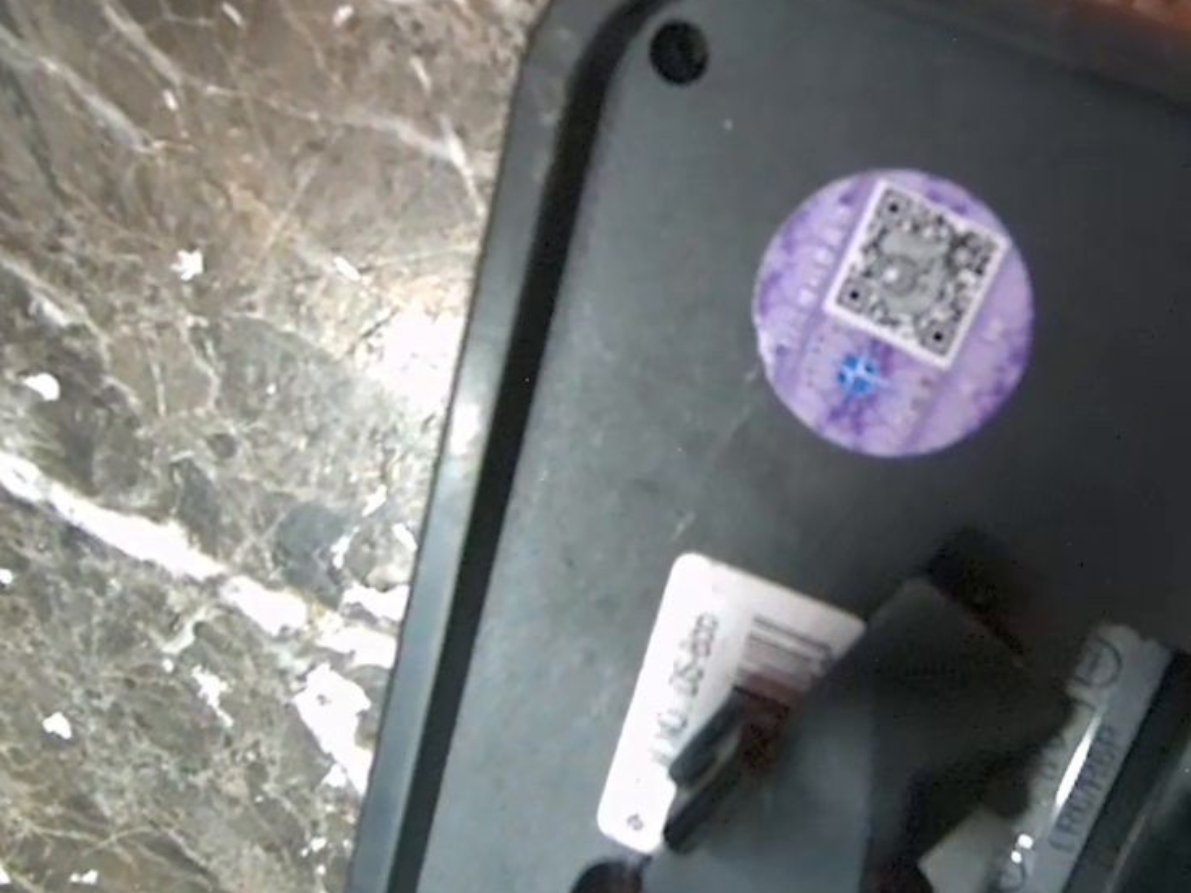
How far does the purple sticker lie from the point of view of this shot? [millimeters] Tell me briefly.
Answer: I'd estimate 90 millimetres.
Measure the width of the purple sticker from the image. [millimeters] Tell me briefly.
Answer: Roughly 23 millimetres.
